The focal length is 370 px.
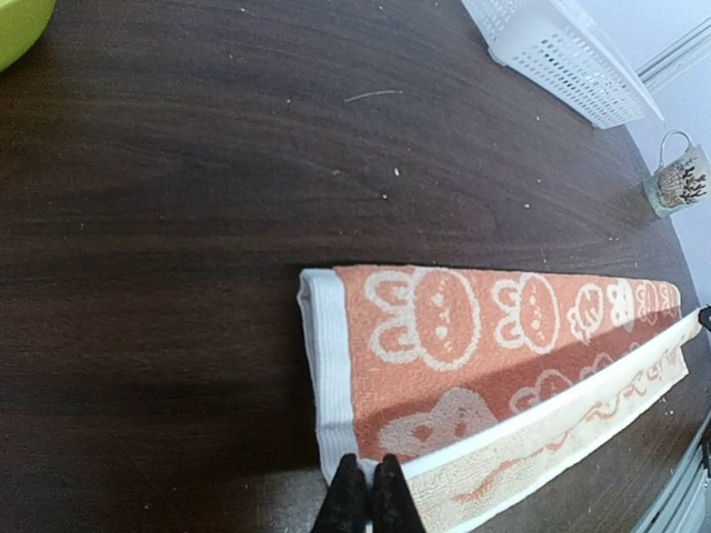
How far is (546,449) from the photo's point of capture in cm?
17.9

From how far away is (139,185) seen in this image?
0.423ft

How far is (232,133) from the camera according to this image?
0.16 metres

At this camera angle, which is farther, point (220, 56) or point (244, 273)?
point (220, 56)

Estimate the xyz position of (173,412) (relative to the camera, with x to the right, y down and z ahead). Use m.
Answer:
(-0.065, 0.046, 0.110)

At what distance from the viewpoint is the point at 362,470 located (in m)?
0.08

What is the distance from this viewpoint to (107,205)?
4.72 inches

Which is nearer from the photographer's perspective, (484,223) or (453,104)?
(484,223)

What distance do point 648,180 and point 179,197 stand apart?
710 millimetres

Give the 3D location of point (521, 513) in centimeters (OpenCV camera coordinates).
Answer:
(8.5, 12.9, 16.3)

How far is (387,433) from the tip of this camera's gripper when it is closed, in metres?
0.05

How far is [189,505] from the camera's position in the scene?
0.10 metres

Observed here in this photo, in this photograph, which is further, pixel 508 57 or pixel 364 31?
pixel 508 57

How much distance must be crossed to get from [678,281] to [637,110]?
0.29 metres

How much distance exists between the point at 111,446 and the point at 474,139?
0.28m

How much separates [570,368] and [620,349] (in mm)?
88

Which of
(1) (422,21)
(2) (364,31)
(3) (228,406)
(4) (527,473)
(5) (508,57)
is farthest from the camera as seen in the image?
(5) (508,57)

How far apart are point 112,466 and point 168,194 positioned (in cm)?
10.4

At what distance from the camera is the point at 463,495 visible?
0.465 feet

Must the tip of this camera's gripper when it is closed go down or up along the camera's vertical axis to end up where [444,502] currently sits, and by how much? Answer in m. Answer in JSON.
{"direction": "down", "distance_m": 0.041}

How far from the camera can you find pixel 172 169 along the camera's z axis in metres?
0.14

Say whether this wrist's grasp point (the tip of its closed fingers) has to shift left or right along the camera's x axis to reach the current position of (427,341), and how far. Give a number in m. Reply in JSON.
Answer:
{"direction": "right", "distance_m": 0.027}

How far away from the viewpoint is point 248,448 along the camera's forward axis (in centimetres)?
11.8

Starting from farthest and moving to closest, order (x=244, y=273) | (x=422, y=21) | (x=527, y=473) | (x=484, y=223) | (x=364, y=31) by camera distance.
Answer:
(x=422, y=21) > (x=364, y=31) > (x=484, y=223) > (x=527, y=473) > (x=244, y=273)

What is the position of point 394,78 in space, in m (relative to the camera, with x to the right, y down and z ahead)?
(0.021, -0.141, 0.240)

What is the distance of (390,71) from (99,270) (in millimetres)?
225

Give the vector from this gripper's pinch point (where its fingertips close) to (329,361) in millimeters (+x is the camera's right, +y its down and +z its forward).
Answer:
(-15, -21, 47)
